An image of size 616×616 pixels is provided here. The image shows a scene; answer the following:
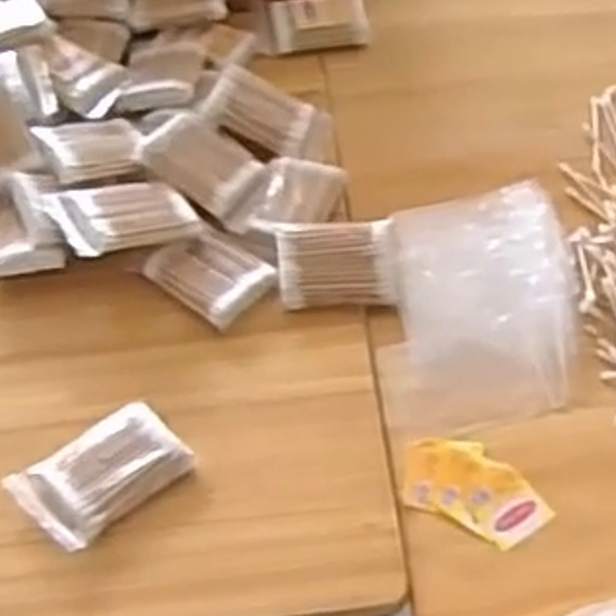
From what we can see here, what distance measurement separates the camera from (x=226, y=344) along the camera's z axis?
73.3cm

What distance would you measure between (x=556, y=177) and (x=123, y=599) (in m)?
0.421

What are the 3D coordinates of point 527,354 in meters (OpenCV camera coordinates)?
(0.136, 0.029, 0.703)

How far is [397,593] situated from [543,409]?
149mm

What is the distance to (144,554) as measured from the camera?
0.631m

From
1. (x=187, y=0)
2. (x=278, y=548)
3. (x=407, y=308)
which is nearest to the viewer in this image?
(x=278, y=548)

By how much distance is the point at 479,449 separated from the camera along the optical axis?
0.672 m

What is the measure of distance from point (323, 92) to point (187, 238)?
19.9cm

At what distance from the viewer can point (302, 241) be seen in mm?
746

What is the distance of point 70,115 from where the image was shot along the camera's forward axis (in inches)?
32.00

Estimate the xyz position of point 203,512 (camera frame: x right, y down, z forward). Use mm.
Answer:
(-59, 115, 651)

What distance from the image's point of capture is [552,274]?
28.63 inches

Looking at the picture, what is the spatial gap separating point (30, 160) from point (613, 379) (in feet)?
1.325

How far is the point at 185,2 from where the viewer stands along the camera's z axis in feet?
2.950

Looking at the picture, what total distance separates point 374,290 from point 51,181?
225mm

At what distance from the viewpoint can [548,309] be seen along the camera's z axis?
71.5cm

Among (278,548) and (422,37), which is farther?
(422,37)

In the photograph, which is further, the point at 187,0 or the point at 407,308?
the point at 187,0

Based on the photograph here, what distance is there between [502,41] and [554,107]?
8.4 centimetres

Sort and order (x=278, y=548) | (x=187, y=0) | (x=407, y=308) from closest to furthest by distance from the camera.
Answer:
(x=278, y=548), (x=407, y=308), (x=187, y=0)

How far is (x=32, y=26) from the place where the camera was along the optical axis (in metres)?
0.827

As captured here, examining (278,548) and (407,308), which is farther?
(407,308)

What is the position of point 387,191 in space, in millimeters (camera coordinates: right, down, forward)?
(58, -86, 835)
